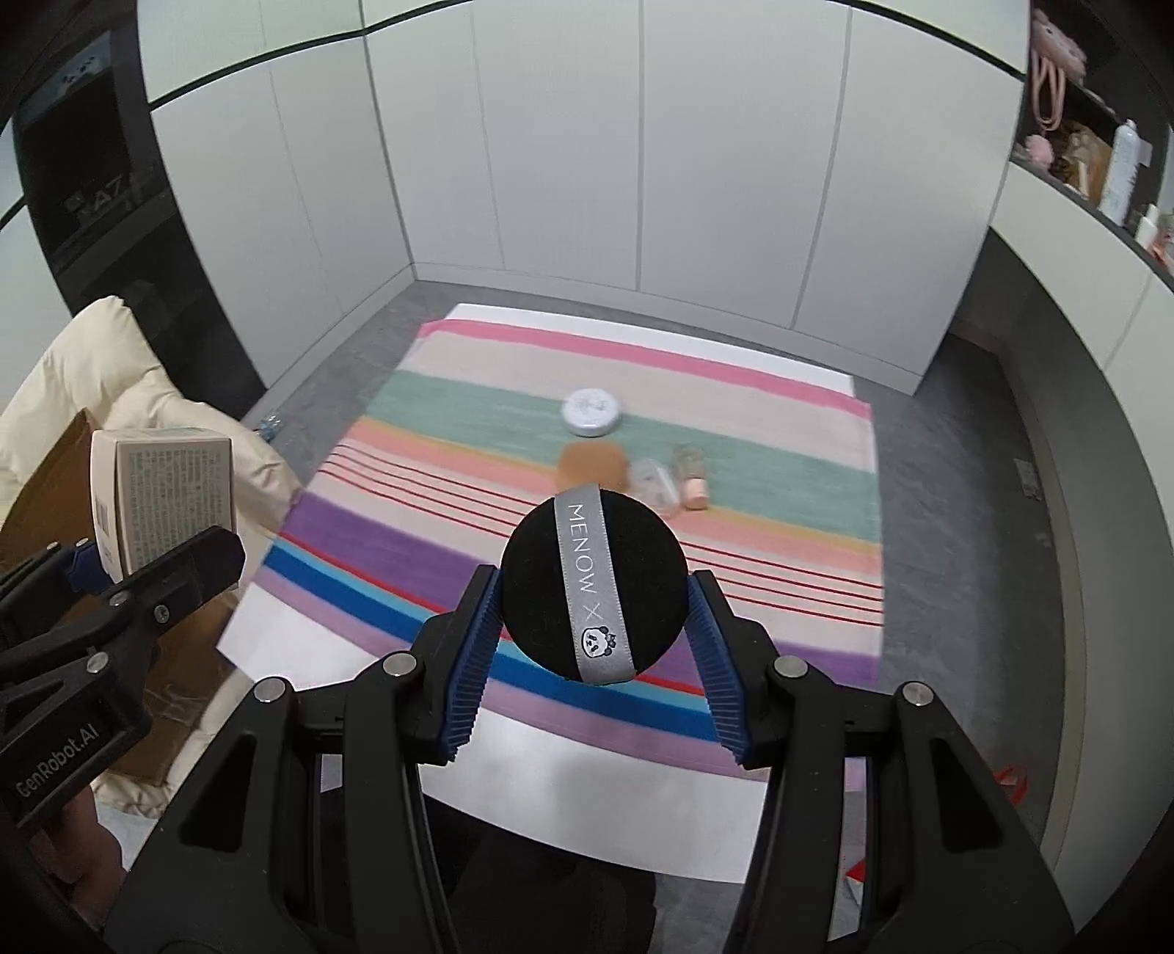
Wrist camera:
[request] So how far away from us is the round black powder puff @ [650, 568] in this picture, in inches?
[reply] about 4.7 in
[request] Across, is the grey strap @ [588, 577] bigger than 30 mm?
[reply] no
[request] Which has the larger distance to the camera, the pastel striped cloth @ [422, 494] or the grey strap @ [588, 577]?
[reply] the pastel striped cloth
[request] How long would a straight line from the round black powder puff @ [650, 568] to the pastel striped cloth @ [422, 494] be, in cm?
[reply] about 33.8 cm
